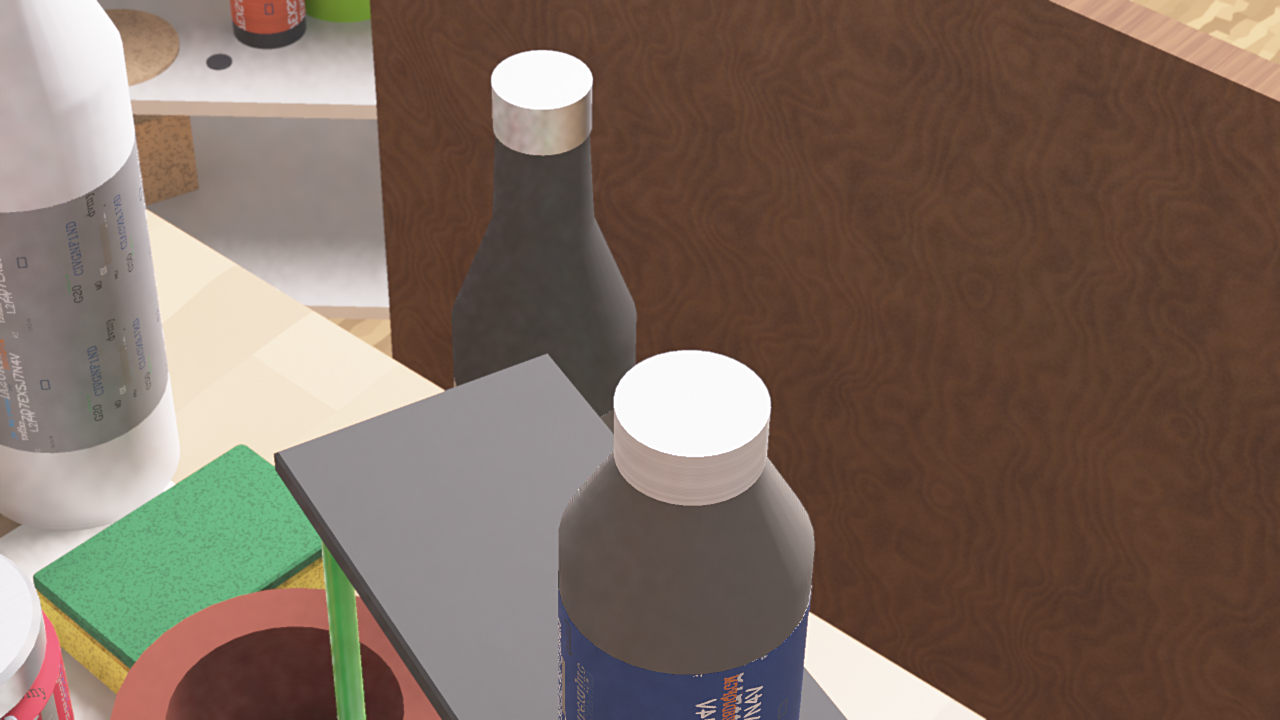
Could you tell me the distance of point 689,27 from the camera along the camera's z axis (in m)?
1.065

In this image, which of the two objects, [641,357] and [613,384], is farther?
[641,357]

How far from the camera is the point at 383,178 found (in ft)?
4.185

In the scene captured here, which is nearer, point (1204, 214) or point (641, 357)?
point (1204, 214)

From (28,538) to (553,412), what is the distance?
339mm

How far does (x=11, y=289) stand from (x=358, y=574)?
0.287 m

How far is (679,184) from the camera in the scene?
1123 millimetres

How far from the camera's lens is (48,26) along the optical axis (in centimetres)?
80.1

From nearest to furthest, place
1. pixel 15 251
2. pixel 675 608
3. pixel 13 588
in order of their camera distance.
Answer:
pixel 675 608 < pixel 13 588 < pixel 15 251

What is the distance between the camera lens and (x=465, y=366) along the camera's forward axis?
2.637ft

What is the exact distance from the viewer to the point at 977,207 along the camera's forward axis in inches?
39.66

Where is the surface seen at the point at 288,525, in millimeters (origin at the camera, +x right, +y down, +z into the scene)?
(-125, 59, 889)

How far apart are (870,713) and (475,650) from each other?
0.997ft

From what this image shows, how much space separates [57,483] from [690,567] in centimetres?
48.1

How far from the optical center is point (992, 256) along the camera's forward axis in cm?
101.6

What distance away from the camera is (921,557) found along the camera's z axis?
114.6 centimetres

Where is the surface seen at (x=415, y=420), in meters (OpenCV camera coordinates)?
(-0.059, 0.016, 0.653)
